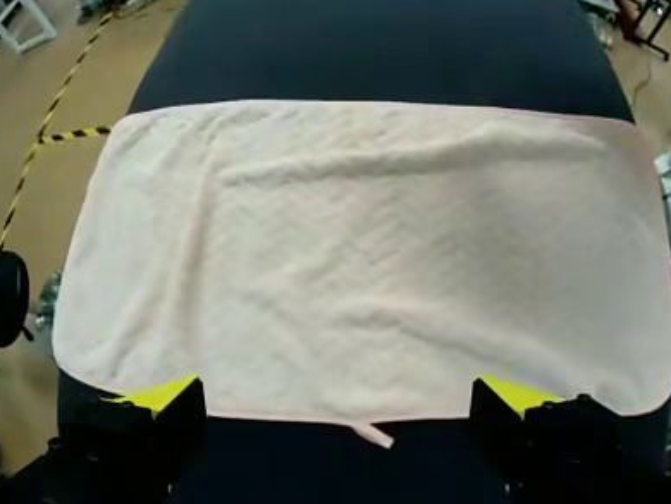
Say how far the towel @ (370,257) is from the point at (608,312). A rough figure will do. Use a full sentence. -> The distance separating the towel @ (370,257) and the point at (608,312) is roughly 25 centimetres.
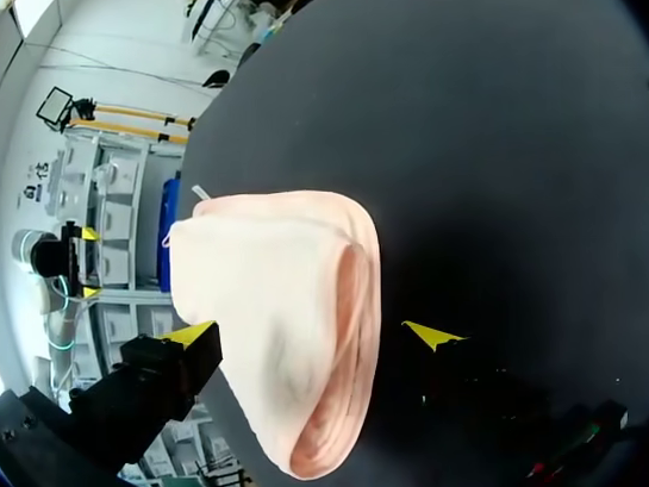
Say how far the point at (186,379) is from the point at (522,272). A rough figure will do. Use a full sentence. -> The distance separating the point at (186,379) and the point at (522,272) is roughly 13 centimetres.
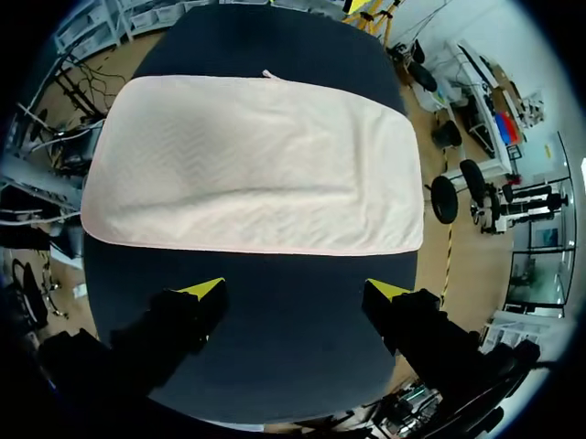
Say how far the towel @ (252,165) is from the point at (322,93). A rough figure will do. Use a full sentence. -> The distance separating the towel @ (252,165) and the point at (322,93) is roughly 21 centimetres.
